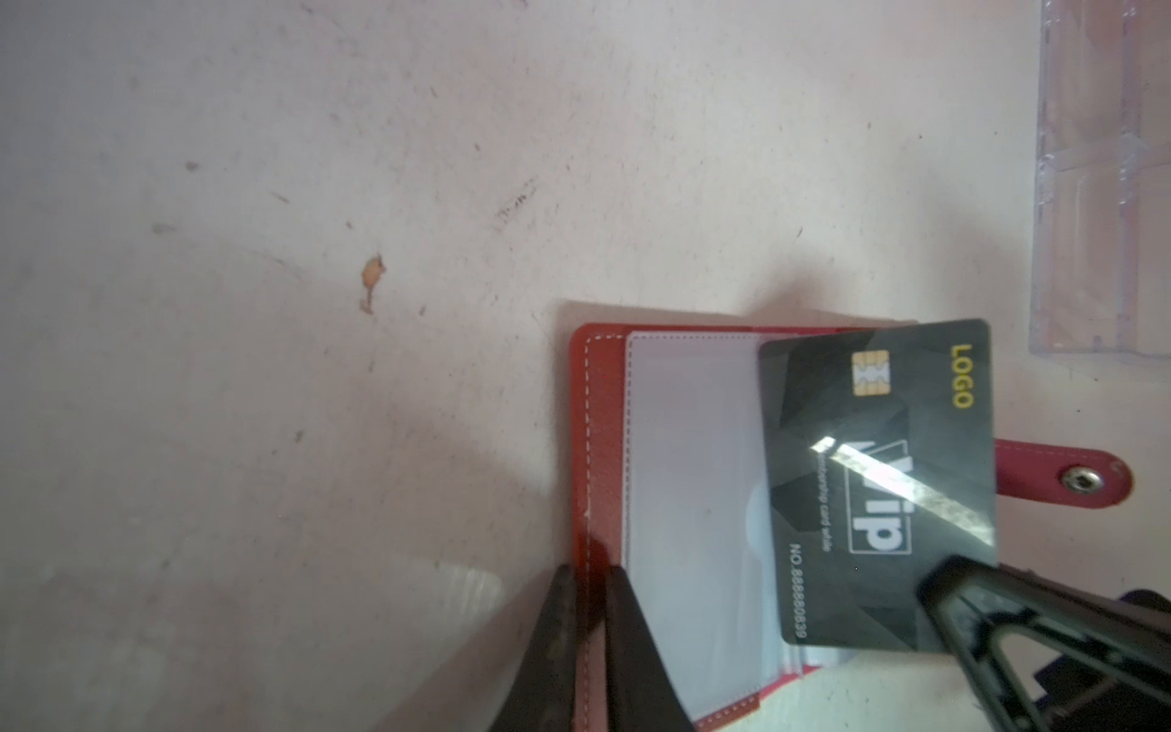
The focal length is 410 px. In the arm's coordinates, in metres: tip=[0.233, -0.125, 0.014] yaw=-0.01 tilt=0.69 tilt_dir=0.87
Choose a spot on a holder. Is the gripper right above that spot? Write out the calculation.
Holder: pixel (690, 476)
Where the gripper would land: (580, 583)
Offset right in the picture ≈ 0.028 m
Offset up in the picture ≈ 0.022 m
Picture right, in the arm's axes = (cos(yaw), sin(yaw)) = (cos(-0.01), sin(-0.01)) = (1.000, -0.010)
Picture up, in the arm's axes = (-sin(yaw), cos(yaw)) = (0.010, 1.000)
Move = offset right × picture right + offset up × picture up = 0.028 × (1.000, -0.010) + 0.022 × (0.010, 1.000) = (0.028, 0.022) m
New position = tip + move = (0.233, -0.125) + (0.028, 0.022) = (0.261, -0.103) m
Length of the move = √(0.028² + 0.022²) = 0.036 m
Lined up (within 0.02 m)? 0.036 ≥ 0.02, so no
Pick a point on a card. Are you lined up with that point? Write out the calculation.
Card: pixel (882, 487)
Where the gripper would land: (580, 583)
Offset right in the picture ≈ 0.080 m
Offset up in the picture ≈ 0.019 m
Picture right, in the arm's axes = (cos(yaw), sin(yaw)) = (cos(-0.01), sin(-0.01)) = (1.000, -0.010)
Picture up, in the arm's axes = (-sin(yaw), cos(yaw)) = (0.010, 1.000)
Move = offset right × picture right + offset up × picture up = 0.080 × (1.000, -0.010) + 0.019 × (0.010, 1.000) = (0.080, 0.018) m
New position = tip + move = (0.233, -0.125) + (0.080, 0.018) = (0.313, -0.107) m
Length of the move = √(0.080² + 0.018²) = 0.082 m
Lined up (within 0.02 m)? 0.082 ≥ 0.02, so no
